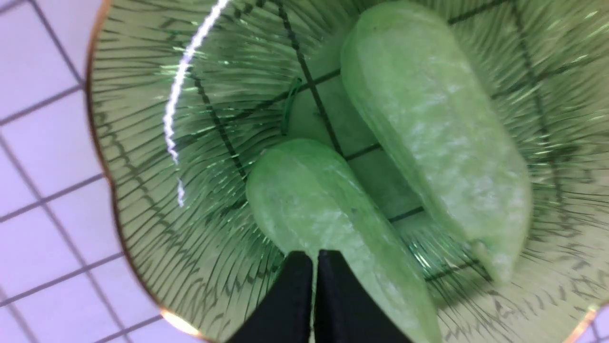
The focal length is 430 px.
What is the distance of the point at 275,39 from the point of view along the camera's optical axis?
0.187 m

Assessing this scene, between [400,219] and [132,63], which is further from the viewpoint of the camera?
[400,219]

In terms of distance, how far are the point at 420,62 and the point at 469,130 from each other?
32mm

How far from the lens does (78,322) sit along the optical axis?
22.9 cm

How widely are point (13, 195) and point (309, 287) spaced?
0.180 metres

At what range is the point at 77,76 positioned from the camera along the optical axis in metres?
0.191

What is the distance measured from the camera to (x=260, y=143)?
0.666ft

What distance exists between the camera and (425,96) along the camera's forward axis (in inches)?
6.24

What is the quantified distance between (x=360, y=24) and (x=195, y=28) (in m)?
0.068

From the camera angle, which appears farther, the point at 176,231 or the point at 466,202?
the point at 176,231

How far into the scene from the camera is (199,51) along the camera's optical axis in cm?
18.4

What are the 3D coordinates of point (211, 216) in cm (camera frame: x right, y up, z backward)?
(-4.7, -2.0, -21.2)

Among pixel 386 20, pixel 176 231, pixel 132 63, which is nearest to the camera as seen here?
pixel 386 20

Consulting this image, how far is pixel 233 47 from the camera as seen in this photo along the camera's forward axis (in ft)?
0.612

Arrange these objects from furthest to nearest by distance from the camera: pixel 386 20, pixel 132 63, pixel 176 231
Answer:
1. pixel 176 231
2. pixel 132 63
3. pixel 386 20

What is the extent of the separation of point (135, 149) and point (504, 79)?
0.171 meters

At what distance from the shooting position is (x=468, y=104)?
6.29 inches

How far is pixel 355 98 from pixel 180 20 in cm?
7.8

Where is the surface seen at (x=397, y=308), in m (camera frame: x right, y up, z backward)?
(0.038, -0.056, -0.182)

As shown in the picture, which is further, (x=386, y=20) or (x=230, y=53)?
(x=230, y=53)

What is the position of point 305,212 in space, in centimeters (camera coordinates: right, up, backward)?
(0.0, -1.4, -17.1)

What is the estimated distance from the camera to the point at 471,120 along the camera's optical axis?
0.162 metres

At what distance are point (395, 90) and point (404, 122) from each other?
0.042 feet
